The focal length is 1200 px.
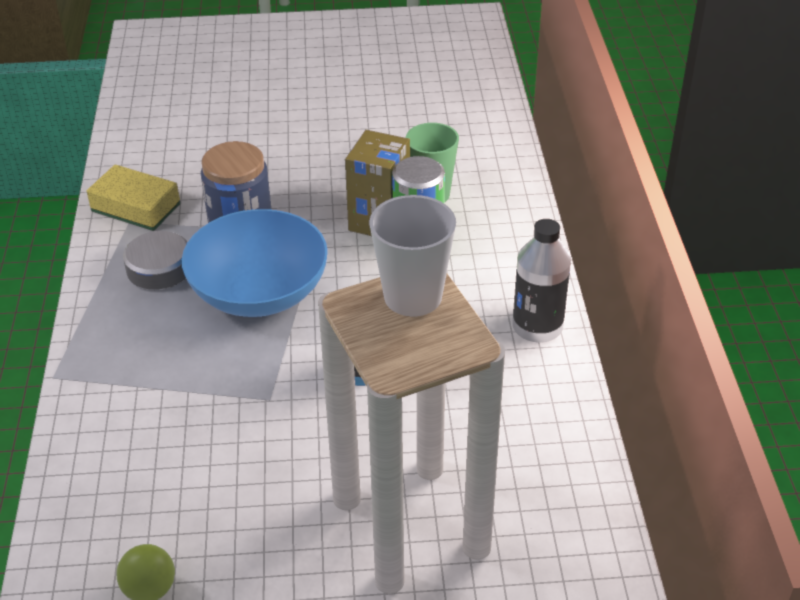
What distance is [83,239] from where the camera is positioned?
1602 millimetres

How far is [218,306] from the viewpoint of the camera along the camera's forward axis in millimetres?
1437

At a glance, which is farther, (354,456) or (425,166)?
(425,166)

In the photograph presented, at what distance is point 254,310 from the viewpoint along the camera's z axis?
1.428 m

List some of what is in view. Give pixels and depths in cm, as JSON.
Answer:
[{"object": "cup", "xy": [413, 267], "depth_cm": 101.7}, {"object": "can", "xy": [155, 260], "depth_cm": 151.4}]

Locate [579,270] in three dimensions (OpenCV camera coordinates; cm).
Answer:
(28.4, -4.7, 189.3)

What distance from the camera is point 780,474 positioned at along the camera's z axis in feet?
7.184

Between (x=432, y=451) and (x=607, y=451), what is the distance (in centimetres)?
20.4

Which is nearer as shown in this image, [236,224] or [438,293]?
[438,293]

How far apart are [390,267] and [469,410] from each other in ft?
0.514

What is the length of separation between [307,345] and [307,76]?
60.6 centimetres

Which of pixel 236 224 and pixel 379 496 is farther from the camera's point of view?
pixel 236 224

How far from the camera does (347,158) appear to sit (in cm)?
152.9

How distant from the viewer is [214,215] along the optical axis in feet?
5.175

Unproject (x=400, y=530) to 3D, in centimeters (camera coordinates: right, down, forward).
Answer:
(0.0, 21.8, 113.0)

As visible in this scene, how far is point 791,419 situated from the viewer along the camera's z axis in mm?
2288

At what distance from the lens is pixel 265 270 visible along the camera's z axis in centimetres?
154.5

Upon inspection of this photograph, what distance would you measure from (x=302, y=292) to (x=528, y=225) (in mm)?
352
